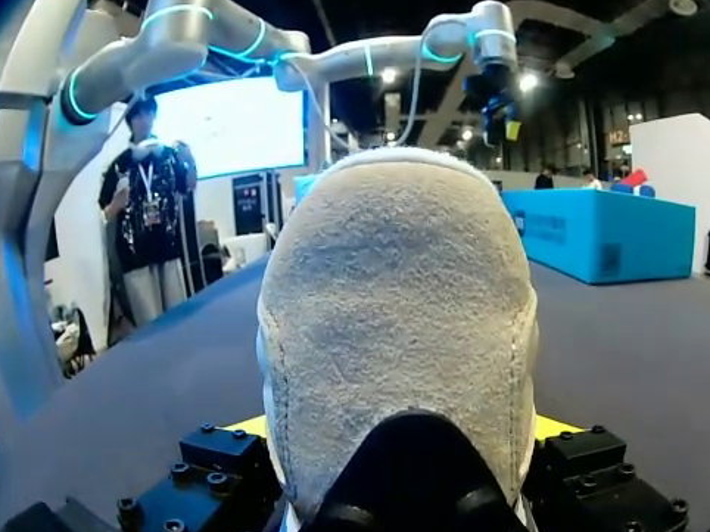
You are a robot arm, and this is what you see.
**What depth does the camera see the point at <156, 327> at? Use a full sentence.**
In camera coordinates, the point at <156, 327> has a depth of 35.2 centimeters.

**the point at <539, 87> further from lens than the point at <612, 456>
Answer yes or no.**
Yes.

**camera to the point at <419, 177> distance pls
Use a full sentence.**
The point at <419, 177> appears at a camera distance of 7.4 centimeters.

**How far back from the lens is the point at <507, 339>? Use a full sentence.**
The point at <507, 339> has a depth from the camera of 6.6 centimeters.

**what is distance between the point at <612, 456> and the point at <539, 87>
Use a full sentence.**
The point at <612, 456> and the point at <539, 87> sit about 724.7 centimeters from each other.

